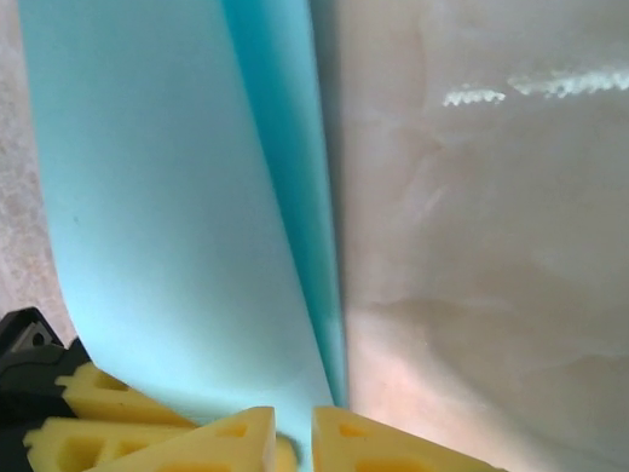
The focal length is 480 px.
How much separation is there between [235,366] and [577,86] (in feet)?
0.268

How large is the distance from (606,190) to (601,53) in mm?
18

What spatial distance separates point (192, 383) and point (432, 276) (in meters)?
0.059

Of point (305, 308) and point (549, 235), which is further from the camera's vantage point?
point (305, 308)

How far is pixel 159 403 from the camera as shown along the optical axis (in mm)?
121

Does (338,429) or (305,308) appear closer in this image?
(338,429)

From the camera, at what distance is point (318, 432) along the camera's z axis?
77 mm

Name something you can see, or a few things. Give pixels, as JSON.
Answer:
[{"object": "paper", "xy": [148, 195]}]

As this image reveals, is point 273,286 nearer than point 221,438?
No

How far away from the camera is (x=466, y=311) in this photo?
0.088 metres

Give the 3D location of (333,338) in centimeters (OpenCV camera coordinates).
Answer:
(0.4, 2.5, 11.4)

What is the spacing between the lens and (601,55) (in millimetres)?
63

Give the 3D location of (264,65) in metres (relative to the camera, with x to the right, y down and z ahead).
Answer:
(-0.010, -0.034, 0.095)

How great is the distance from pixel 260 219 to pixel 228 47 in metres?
0.034

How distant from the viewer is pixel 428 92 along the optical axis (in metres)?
0.081

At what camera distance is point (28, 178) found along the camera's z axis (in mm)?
274

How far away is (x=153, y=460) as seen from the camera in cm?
6.7

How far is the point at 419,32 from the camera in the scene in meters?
0.079
